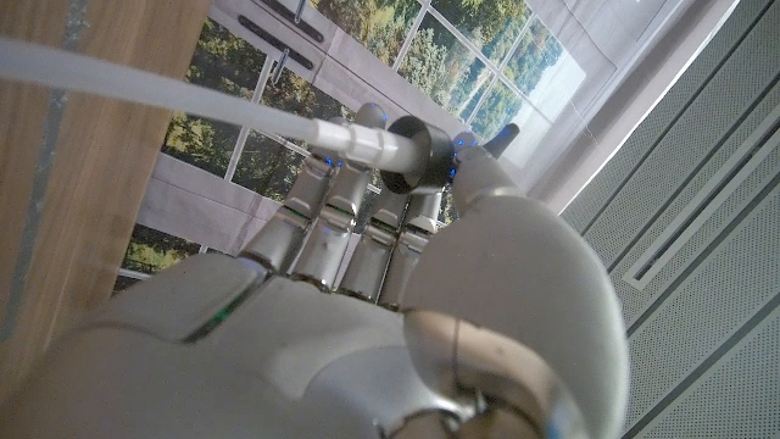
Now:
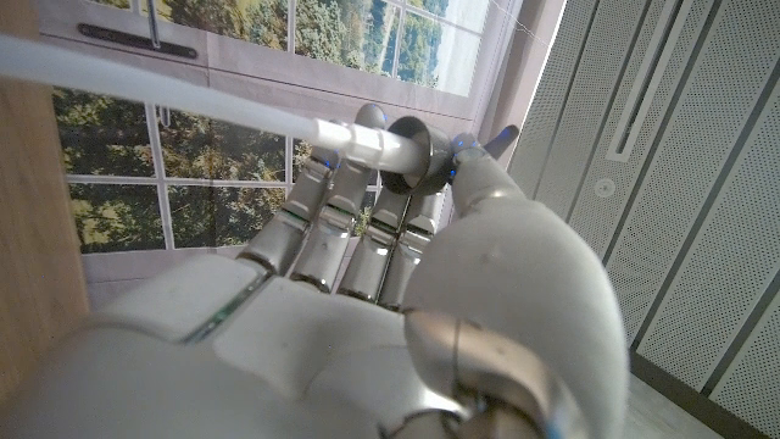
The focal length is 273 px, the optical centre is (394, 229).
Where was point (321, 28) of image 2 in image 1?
[425, 62]
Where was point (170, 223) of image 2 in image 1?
[237, 159]
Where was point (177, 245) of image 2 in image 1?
[233, 180]
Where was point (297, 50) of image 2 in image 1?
[400, 71]
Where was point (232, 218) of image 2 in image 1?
[286, 179]
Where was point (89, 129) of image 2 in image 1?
[216, 59]
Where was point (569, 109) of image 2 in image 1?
[603, 219]
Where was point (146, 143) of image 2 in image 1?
[252, 89]
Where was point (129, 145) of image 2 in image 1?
[238, 85]
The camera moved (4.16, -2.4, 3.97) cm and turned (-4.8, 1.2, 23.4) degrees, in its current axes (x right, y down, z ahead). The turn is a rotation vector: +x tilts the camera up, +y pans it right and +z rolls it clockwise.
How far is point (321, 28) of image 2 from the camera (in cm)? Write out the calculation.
Same point in image 1: (425, 62)
Lens distortion: small, but non-square pixels can throw off triangulation
Estimated depth ≈ 46.5 cm
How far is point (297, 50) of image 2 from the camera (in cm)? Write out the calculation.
Same point in image 1: (400, 71)
Lens distortion: small, but non-square pixels can throw off triangulation
Estimated depth ≈ 46.2 cm
